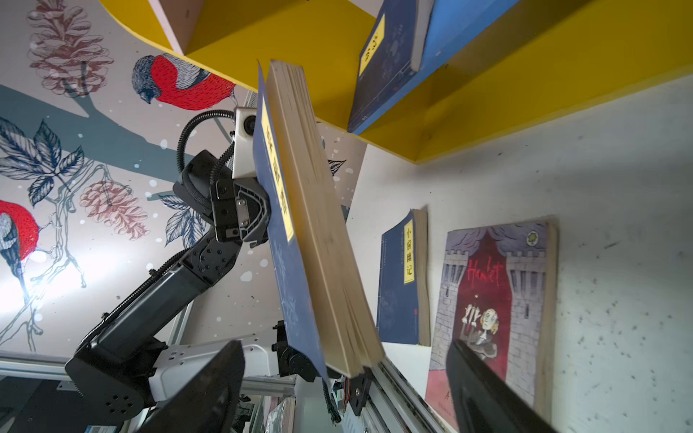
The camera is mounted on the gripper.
How far is the fingertip position from the whole Hamlet book at (496,301)?
Options: 17 inches | 34 inches | 8 inches | 67 inches
8 inches
how far is the shelved navy book at (402,325) away from the gripper tips
Options: 12 inches | 5 inches | 24 inches
12 inches
